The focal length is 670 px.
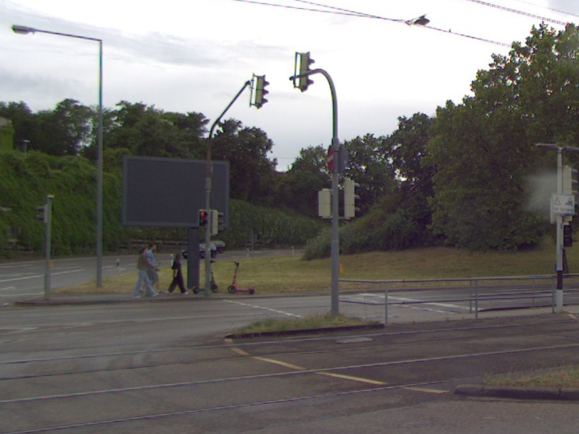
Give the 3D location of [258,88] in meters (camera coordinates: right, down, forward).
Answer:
(-0.84, -3.73, 20.85)

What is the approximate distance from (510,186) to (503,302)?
21.9 m

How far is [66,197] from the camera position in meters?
76.2

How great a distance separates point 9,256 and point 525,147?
44913 millimetres

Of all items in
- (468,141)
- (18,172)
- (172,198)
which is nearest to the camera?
(172,198)

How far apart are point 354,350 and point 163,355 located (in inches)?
105

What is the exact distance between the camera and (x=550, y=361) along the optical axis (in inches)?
318

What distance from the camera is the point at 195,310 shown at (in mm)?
17646

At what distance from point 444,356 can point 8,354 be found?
20.8ft

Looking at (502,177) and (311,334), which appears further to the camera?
(502,177)

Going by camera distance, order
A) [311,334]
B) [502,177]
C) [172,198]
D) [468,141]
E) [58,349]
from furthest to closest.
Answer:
1. [468,141]
2. [502,177]
3. [172,198]
4. [311,334]
5. [58,349]

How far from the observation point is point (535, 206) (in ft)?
119

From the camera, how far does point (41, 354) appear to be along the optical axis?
10.5 m

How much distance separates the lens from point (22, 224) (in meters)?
67.9

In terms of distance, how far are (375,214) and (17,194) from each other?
33.7 metres

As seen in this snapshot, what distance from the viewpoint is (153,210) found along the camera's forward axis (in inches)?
1145

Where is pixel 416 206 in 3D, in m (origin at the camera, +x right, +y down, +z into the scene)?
(11.71, -0.93, 60.21)

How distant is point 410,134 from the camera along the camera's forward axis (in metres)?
61.9

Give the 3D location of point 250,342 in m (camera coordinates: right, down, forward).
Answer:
(-0.57, 1.92, 10.91)

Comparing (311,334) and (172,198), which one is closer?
(311,334)

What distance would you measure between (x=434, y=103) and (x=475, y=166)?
16.3 feet

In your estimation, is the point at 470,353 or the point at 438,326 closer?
the point at 470,353

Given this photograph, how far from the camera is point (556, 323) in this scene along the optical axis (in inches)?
491
